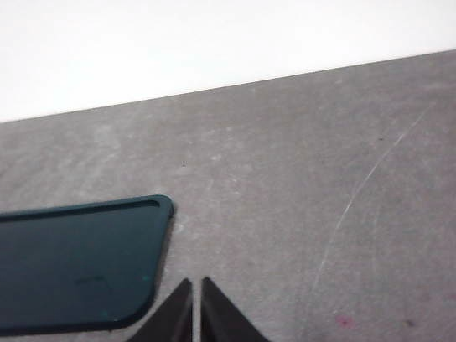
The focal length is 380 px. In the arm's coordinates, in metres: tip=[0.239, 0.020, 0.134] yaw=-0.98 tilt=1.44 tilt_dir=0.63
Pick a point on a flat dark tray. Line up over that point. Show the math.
Flat dark tray: at (46, 264)
Spot straight below the gripper: below the image
Offset right in the image ≈ -0.165 m
Offset up in the image ≈ 0.179 m
Image right, in the arm's axes = (cos(yaw), sin(yaw)) = (cos(-0.98), sin(-0.98)) = (0.557, -0.830)
Image up, in the arm's axes = (-sin(yaw), cos(yaw)) = (0.830, 0.557)
Move = offset right · image right + offset up · image up = -0.165 · (0.557, -0.830) + 0.179 · (0.830, 0.557) = (0.057, 0.237) m
New position = tip + move = (0.239, 0.020) + (0.057, 0.237) = (0.296, 0.257) m
Length of the move = √(0.057² + 0.237²) = 0.244 m
Lined up before moving (within 0.02 m)? 0.244 ≥ 0.02, so no
